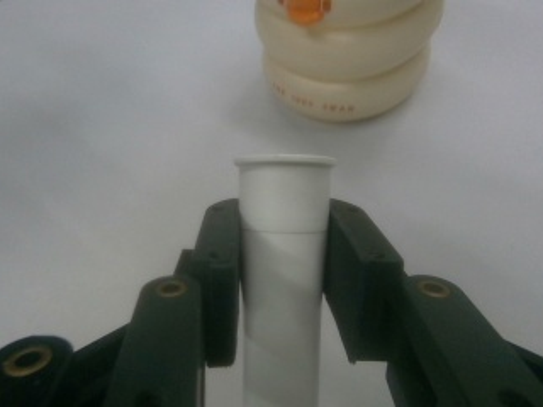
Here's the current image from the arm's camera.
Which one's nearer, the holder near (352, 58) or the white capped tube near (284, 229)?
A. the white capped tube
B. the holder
A
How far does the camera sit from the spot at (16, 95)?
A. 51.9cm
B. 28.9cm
B
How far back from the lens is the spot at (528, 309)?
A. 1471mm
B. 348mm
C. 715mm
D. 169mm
D
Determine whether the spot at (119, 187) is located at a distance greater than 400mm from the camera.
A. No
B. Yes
A
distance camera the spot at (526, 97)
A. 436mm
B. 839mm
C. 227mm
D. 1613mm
C
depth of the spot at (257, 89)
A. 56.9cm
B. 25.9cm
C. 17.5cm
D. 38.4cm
B
